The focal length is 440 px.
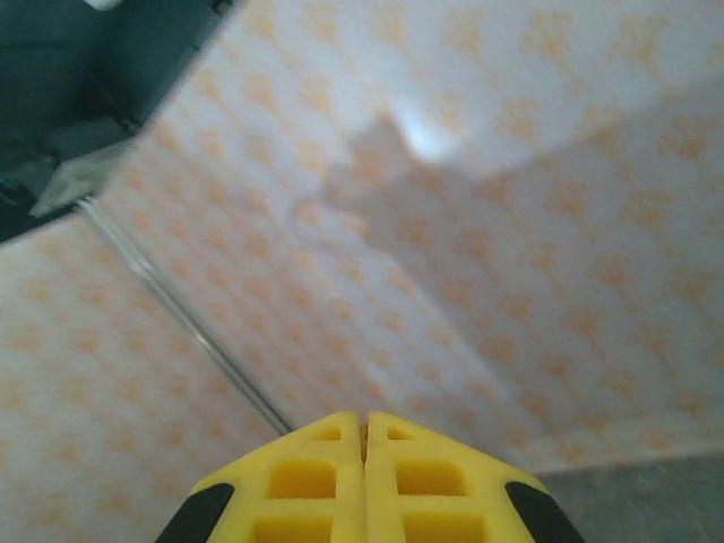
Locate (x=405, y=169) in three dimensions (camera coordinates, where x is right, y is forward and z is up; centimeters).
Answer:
(5.6, 64.0, 14.3)

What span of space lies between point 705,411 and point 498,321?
1.046 ft

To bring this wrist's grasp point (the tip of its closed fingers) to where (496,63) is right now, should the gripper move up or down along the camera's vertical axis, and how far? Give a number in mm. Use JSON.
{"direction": "up", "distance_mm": 281}

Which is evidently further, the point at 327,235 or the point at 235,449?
the point at 235,449

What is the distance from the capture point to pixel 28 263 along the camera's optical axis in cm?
80.9

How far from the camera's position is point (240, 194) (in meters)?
0.777

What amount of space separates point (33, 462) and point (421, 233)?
0.719 metres

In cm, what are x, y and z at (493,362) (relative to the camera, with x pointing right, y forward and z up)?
(21.5, 74.8, -16.1)

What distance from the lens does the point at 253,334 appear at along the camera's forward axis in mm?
952

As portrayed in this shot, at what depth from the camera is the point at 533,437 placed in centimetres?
79.3

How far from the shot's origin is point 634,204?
1.799ft

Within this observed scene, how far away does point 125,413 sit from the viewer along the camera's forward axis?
2.718 ft

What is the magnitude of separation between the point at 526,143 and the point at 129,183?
0.734 metres

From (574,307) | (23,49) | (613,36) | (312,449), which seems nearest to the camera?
(312,449)

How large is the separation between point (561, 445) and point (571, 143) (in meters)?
0.532

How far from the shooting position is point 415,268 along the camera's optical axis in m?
0.717

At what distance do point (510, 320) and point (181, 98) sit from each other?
645 mm

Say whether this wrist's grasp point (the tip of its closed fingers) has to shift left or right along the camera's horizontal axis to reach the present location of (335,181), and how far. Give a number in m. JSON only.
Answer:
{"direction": "left", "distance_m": 0.049}

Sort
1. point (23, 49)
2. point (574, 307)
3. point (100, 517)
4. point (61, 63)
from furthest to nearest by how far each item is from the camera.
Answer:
point (61, 63)
point (23, 49)
point (100, 517)
point (574, 307)

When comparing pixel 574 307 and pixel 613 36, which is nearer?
pixel 613 36

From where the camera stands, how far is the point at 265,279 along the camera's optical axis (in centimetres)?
85.8

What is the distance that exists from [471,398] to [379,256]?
0.318 m

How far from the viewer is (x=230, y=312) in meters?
0.946

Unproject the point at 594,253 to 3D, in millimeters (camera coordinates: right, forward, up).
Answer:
(309, 597, 19)

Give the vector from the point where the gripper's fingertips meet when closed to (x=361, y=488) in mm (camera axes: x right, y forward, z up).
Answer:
(-1, -31, 4)

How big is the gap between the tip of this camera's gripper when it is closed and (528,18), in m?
0.544

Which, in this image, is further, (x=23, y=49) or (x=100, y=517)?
(x=23, y=49)
